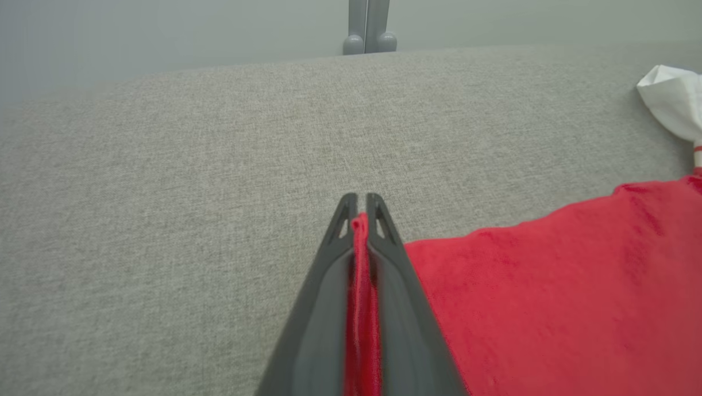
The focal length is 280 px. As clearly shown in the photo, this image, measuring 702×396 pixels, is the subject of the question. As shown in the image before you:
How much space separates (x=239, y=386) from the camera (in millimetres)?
100

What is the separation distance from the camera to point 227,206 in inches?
5.51

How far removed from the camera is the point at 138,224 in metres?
0.135

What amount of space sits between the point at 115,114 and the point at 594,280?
29.1cm

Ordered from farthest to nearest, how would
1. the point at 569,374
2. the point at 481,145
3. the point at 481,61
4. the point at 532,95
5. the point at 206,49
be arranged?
the point at 206,49 > the point at 481,61 > the point at 532,95 > the point at 481,145 > the point at 569,374

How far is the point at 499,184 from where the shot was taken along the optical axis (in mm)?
150

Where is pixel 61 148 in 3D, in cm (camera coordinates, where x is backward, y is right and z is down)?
(-16.6, -18.0, -3.1)

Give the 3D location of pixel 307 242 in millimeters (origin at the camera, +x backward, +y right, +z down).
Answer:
(-130, -20, 20)

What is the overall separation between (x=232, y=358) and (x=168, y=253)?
0.056 m

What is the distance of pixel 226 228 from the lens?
0.438ft

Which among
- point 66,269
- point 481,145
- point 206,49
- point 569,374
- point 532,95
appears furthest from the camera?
point 206,49

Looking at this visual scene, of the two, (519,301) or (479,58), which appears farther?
(479,58)

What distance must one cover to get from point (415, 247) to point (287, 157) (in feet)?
0.279

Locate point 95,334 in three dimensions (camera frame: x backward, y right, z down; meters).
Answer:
(-0.108, -0.101, 0.054)

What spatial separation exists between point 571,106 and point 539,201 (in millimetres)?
102

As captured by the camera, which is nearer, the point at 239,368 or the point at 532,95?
the point at 239,368

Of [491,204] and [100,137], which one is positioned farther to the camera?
[100,137]

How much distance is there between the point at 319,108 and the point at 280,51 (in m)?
0.393

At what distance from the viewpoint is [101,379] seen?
10.0 cm

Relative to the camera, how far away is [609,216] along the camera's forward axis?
5.29 inches

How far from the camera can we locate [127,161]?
0.158 meters

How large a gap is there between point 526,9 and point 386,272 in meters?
0.680

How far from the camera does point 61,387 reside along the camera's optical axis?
9.8 cm
